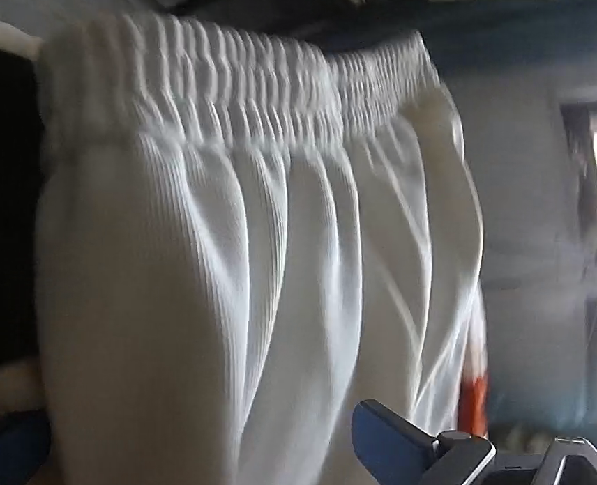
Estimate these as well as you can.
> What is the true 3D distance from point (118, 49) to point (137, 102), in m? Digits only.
0.019
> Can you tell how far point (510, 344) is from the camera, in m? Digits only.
1.624
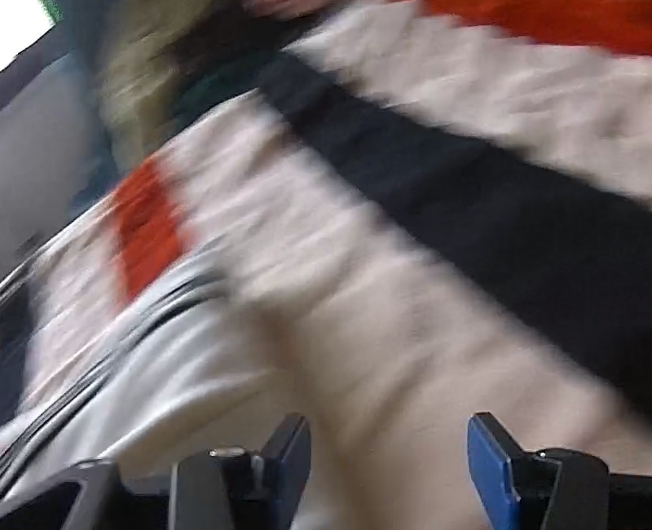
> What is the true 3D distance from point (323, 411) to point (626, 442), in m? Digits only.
0.133
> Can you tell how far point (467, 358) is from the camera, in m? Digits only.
0.238
